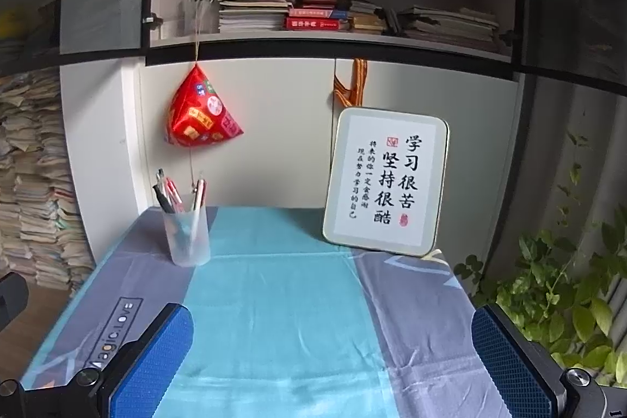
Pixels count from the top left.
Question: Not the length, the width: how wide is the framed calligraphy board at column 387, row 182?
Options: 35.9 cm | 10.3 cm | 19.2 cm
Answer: 19.2 cm

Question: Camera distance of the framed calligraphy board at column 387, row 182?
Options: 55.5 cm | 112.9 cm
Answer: 55.5 cm

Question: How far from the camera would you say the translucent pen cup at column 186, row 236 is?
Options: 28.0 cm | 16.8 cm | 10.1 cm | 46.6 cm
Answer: 46.6 cm

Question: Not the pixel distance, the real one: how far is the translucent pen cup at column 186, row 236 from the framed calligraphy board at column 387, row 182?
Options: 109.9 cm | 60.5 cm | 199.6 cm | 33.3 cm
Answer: 33.3 cm

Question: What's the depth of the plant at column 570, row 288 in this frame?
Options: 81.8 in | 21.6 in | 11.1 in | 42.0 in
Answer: 21.6 in

